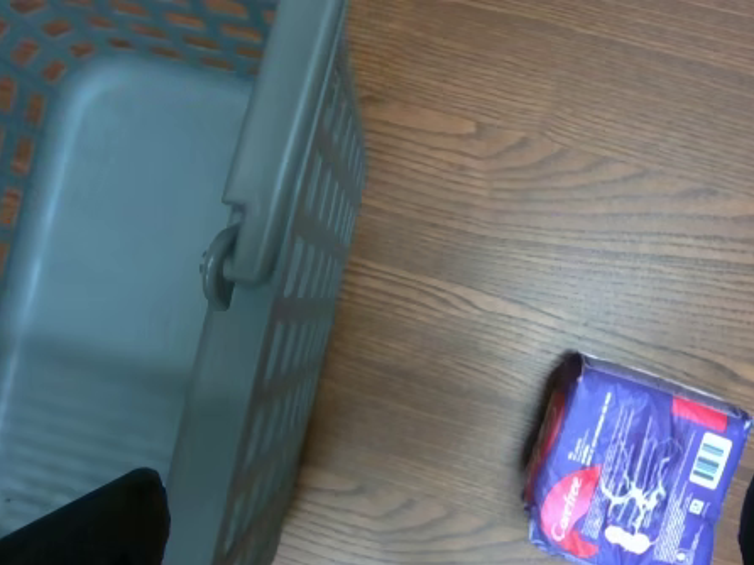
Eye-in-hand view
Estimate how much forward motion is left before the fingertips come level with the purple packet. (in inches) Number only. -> 8.0
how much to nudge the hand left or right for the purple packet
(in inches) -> right: 4.9
